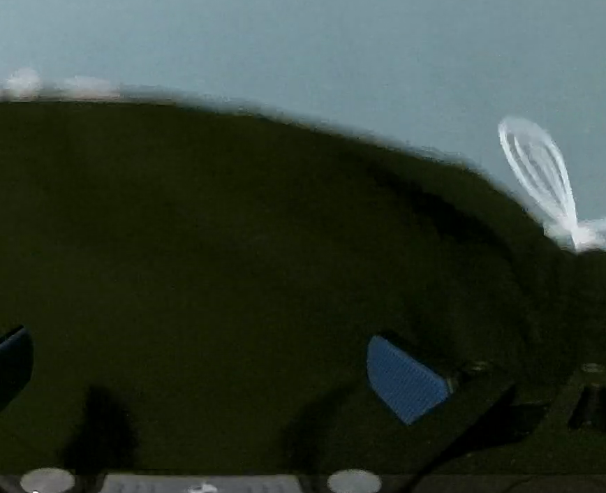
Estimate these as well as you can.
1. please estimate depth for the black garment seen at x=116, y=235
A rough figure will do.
0.19 metres
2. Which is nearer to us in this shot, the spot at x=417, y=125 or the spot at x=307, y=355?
the spot at x=307, y=355
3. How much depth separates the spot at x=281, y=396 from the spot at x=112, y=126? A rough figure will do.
0.06 metres
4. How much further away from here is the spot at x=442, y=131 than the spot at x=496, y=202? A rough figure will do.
0.05 metres
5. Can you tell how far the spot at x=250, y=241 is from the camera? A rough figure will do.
0.18 metres
